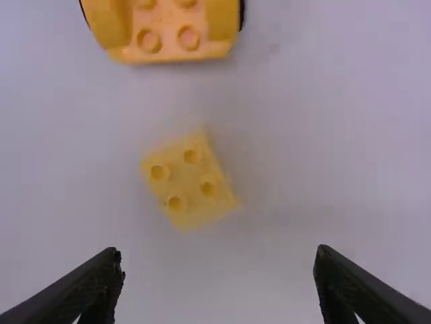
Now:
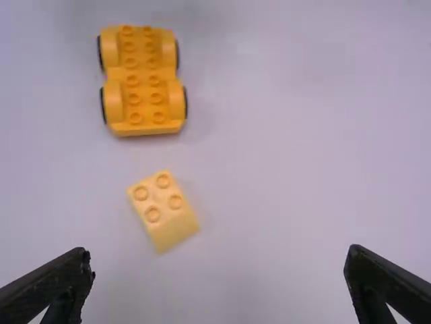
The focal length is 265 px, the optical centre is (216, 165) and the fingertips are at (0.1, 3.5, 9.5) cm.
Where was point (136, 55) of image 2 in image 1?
out of view
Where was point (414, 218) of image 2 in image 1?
out of view
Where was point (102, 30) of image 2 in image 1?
out of view
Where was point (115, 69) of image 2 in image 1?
out of view
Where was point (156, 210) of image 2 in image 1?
[180, 193]
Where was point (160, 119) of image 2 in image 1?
[191, 42]
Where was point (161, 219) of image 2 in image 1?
[187, 203]
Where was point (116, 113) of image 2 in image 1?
[111, 31]
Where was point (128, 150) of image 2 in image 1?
[147, 80]
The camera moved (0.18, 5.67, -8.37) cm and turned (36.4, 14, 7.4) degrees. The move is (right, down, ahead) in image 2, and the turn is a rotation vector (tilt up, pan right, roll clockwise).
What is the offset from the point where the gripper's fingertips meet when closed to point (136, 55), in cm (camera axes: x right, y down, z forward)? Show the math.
Match in image 1: out of view, so can't triangulate
Depth by eye ≈ 20.3 cm
Right of the camera = (x - centre x) * depth / focal length = (136 - 216) * 20.3 / 265 = -6.1 cm
Down from the camera = (y - centre y) * depth / focal length = (55 - 165) * 20.3 / 265 = -8.4 cm
From the fingertips = (right, down, depth) - fingertips = (-6.1, -8.4, 20.3) - (0.1, 3.5, 9.5) = (-6.2, -11.9, 10.8) cm
Between the fingers? no
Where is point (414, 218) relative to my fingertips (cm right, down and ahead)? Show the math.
Match in image 1: out of view, so can't triangulate
Depth by eye ≈ 23.9 cm
Right of the camera ≈ 18.1 cm
Down from the camera ≈ 4.9 cm
From the fingertips = (right, down, depth) - fingertips = (18.1, 4.9, 23.9) - (0.1, 3.5, 9.5) = (18.0, 1.4, 14.4) cm
Between the fingers? no
